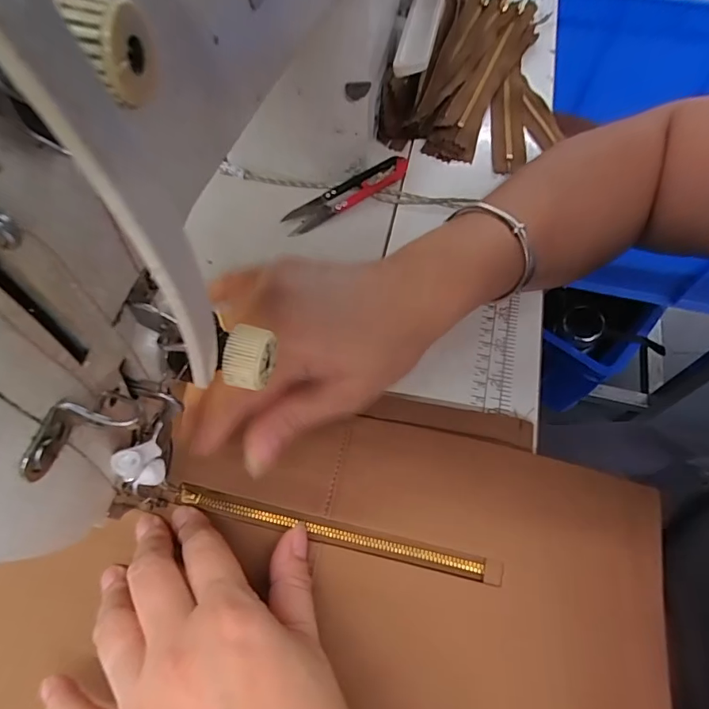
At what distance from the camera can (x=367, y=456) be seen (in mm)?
250

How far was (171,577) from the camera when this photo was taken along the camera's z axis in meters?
0.180

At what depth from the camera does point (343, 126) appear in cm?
33.7

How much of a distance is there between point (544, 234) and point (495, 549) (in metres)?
0.177

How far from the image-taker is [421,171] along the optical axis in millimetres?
382

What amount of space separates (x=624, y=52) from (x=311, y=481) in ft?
2.588

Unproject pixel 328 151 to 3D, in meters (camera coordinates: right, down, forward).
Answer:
(-0.020, -0.148, 0.351)

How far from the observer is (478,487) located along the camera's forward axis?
9.52 inches

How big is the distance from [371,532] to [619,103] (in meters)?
0.798

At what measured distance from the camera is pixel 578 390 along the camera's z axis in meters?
0.858

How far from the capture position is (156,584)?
0.177 metres

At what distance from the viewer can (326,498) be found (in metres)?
0.240

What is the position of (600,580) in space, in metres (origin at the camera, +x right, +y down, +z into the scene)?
(0.121, 0.112, 0.221)

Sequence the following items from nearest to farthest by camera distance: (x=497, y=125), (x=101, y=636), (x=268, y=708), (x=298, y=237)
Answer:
(x=268, y=708) < (x=101, y=636) < (x=298, y=237) < (x=497, y=125)

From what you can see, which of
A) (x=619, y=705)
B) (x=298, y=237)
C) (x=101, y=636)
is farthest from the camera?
(x=298, y=237)

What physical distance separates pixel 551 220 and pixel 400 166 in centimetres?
14.1

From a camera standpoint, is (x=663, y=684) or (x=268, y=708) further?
(x=663, y=684)

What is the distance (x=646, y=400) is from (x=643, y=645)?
2.798 ft

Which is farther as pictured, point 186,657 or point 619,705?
point 619,705

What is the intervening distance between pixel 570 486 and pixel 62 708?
0.255 m

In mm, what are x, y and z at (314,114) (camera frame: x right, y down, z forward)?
(-28, -161, 325)

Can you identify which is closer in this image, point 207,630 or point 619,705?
point 207,630

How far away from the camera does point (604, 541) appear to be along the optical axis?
22.8cm
